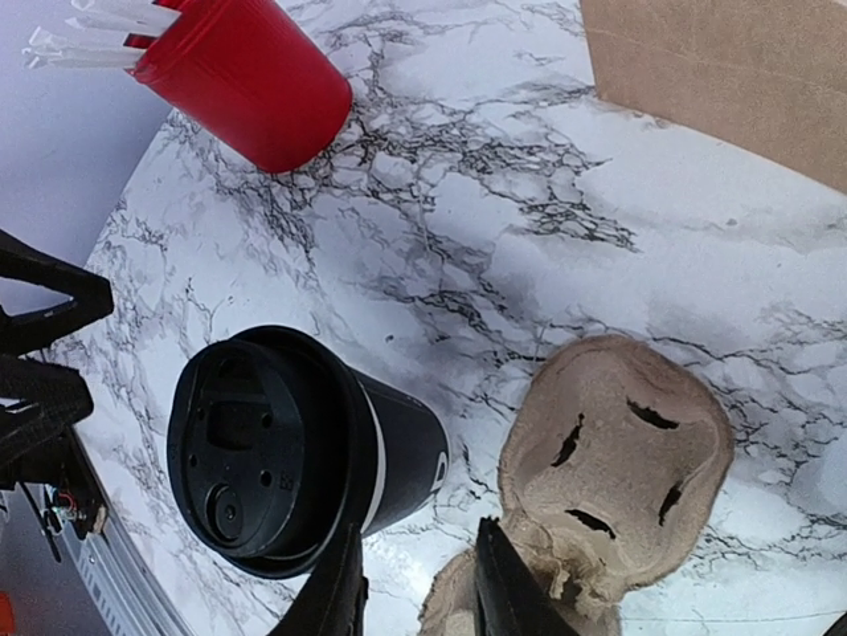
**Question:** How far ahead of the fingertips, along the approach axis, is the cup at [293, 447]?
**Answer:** Close to 0.031 m.

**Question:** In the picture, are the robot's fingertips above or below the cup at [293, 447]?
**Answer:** The robot's fingertips appear below the cup at [293, 447] in the picture.

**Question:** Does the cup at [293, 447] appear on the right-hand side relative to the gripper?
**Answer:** nope

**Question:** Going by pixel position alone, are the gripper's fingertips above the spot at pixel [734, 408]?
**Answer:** Nope.

